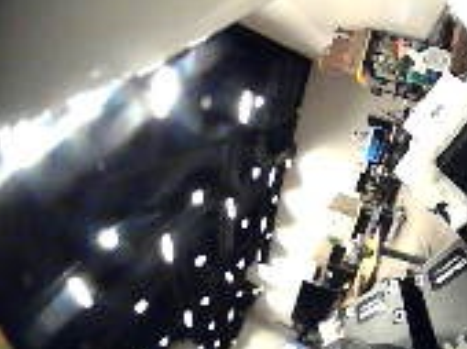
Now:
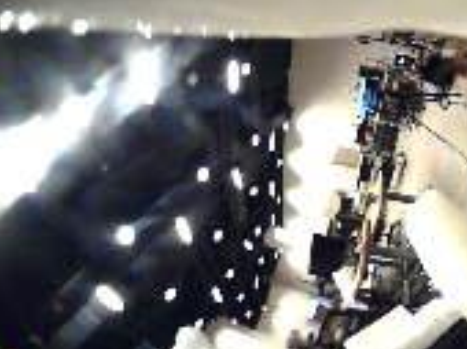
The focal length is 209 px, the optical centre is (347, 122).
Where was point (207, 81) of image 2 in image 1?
[219, 106]
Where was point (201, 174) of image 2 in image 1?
[196, 196]
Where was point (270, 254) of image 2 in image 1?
[250, 289]
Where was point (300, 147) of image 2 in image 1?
[299, 187]
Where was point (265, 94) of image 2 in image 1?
[272, 129]
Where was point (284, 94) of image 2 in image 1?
[291, 132]
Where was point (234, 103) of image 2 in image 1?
[242, 132]
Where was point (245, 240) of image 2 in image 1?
[227, 271]
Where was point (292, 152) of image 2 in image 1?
[290, 191]
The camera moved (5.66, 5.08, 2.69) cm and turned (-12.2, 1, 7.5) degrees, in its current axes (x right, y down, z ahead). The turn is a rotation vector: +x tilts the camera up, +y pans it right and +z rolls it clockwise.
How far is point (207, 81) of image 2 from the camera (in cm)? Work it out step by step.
Match in image 1: (219, 106)
Lens distortion: too large to triangulate
Depth ≈ 335.8 cm
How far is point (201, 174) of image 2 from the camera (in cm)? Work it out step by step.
Match in image 1: (196, 196)
Lens distortion: too large to triangulate
Depth ≈ 348.5 cm
